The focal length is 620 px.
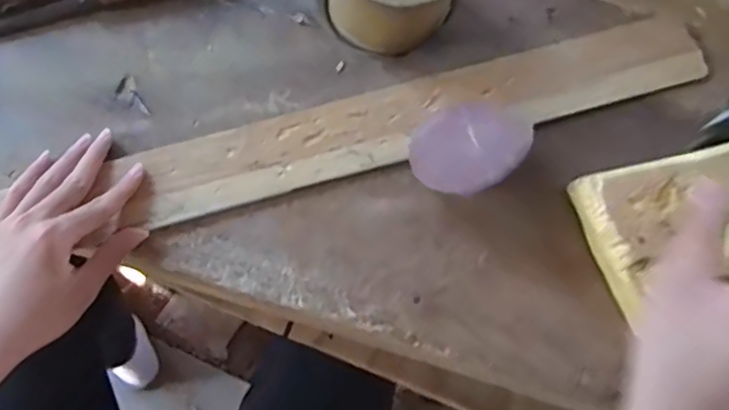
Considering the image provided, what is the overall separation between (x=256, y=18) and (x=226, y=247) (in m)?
0.21

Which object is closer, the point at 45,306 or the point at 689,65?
the point at 45,306

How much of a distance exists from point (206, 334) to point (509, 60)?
829mm

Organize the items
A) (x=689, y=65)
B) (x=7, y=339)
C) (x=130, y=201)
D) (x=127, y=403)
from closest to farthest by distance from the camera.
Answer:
1. (x=7, y=339)
2. (x=130, y=201)
3. (x=689, y=65)
4. (x=127, y=403)

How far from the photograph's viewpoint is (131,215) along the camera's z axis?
469 millimetres

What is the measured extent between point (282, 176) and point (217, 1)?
0.18 metres

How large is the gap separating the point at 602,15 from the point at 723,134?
0.456 feet

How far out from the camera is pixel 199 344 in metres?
1.15

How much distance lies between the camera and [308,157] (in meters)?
0.50

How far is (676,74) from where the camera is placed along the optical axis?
21.95 inches

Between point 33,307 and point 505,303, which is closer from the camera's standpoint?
point 33,307

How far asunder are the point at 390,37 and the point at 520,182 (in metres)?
0.16

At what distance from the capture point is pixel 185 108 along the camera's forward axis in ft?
1.67

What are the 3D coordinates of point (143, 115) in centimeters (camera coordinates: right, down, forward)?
(-18.8, -7.5, 50.4)

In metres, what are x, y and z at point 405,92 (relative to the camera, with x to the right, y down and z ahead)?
(0.033, -0.094, 0.525)

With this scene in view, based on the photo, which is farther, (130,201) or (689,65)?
(689,65)

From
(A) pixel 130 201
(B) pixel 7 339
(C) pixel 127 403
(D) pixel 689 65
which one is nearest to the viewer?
(B) pixel 7 339

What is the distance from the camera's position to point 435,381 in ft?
1.88

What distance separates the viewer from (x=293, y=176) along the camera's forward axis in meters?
0.50

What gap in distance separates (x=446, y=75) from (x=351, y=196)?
5.32 inches

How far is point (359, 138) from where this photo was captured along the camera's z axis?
0.51 metres

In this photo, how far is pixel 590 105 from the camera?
541mm

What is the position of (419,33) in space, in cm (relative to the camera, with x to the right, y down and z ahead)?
(4.5, -14.5, 52.8)
